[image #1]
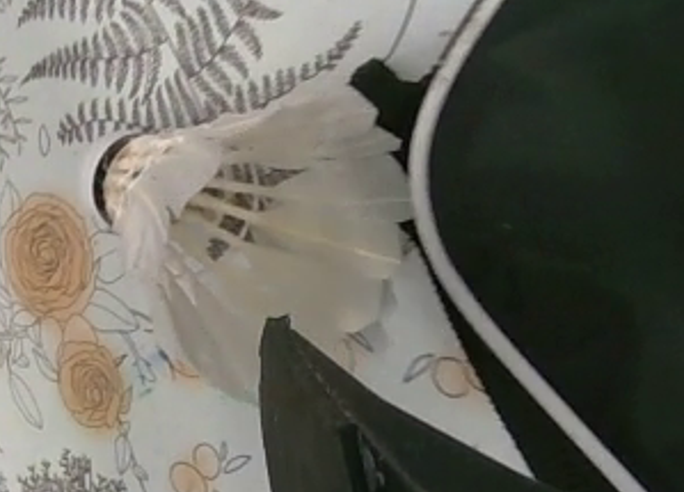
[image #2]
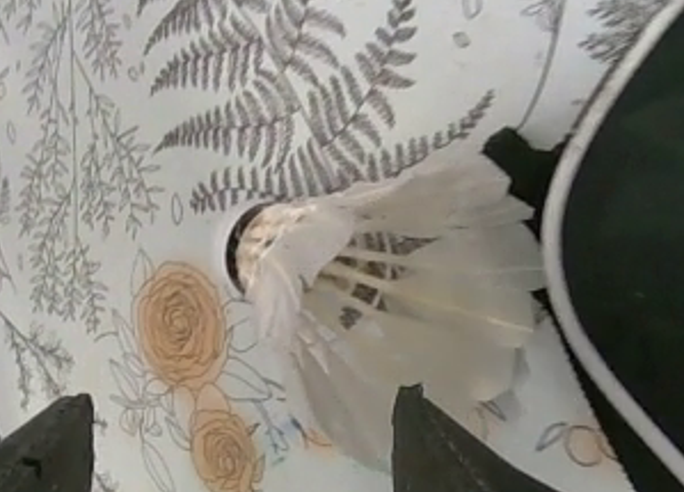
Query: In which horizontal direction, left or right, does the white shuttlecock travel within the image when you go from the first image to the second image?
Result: right
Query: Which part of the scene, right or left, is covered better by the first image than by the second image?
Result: right
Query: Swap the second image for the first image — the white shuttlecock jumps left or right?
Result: left
